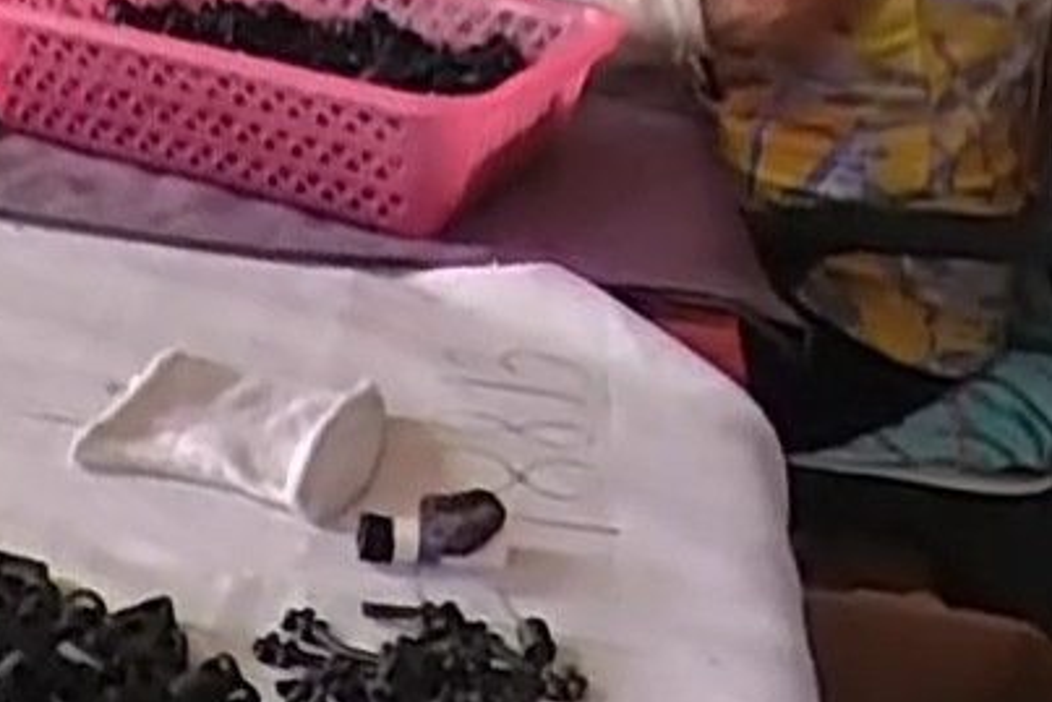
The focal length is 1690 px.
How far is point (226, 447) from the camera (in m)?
0.573
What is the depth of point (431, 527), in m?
0.526
